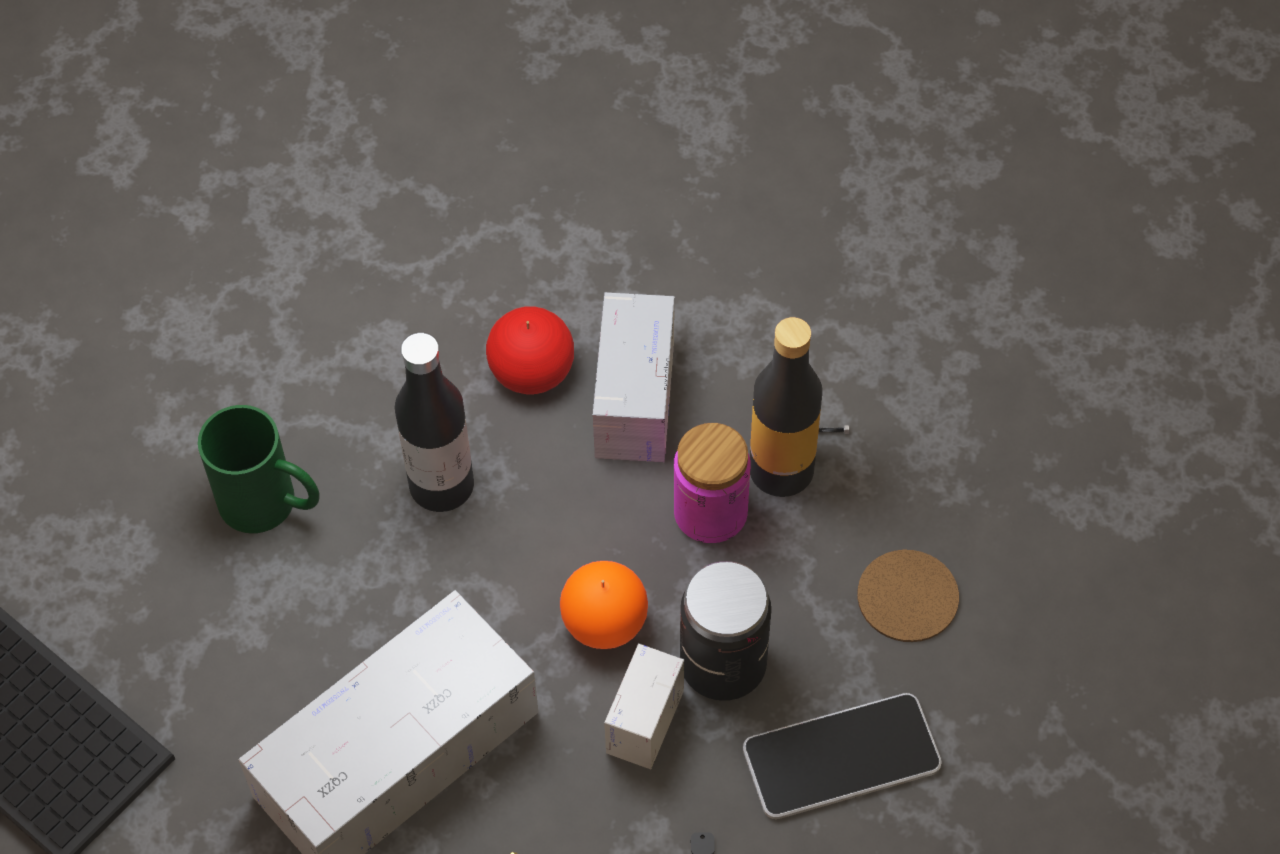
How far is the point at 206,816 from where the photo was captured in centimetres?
207.1

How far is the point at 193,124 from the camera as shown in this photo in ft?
8.03

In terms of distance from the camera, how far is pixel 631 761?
6.858 ft

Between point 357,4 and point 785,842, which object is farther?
point 357,4

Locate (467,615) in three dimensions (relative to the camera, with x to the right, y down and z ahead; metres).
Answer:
(-0.147, 0.161, 2.071)

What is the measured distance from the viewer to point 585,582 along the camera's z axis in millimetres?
2104

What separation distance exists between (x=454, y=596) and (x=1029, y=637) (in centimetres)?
51.0

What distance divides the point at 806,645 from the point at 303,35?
2.798 ft

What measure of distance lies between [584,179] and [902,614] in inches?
22.10

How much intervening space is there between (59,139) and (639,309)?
64.3 cm

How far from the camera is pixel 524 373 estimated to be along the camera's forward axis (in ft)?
7.31

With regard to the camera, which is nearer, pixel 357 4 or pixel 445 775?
pixel 445 775

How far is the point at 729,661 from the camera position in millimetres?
2047

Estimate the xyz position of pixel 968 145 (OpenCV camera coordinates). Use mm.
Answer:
(328, -281, 2426)

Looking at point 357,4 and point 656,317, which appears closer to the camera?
point 656,317

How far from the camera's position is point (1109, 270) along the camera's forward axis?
2.35m

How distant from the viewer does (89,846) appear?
6.753ft

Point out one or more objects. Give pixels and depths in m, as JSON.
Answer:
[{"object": "jar", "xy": [725, 630], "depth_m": 2.013}, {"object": "bottle", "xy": [786, 414], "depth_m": 2.102}]
